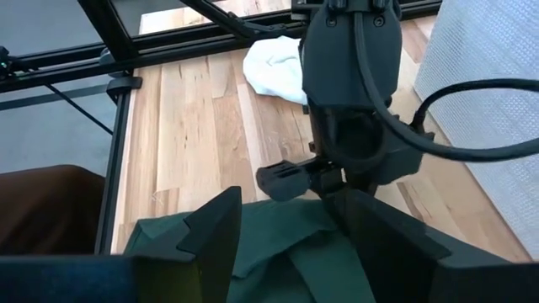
Operator: Advance the TCP 230 mm along its approach direction: would it remain short of the dark green cloth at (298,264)?
Robot: No.
Operator: can u tell if the dark green cloth is left or right of gripper
Tell me briefly.
Robot: Looks like right.
Operator: vertical distance from gripper axis to the dark green cloth (tool frame)? Answer in a sentence.
Robot: That's 157 mm down, gripper frame.
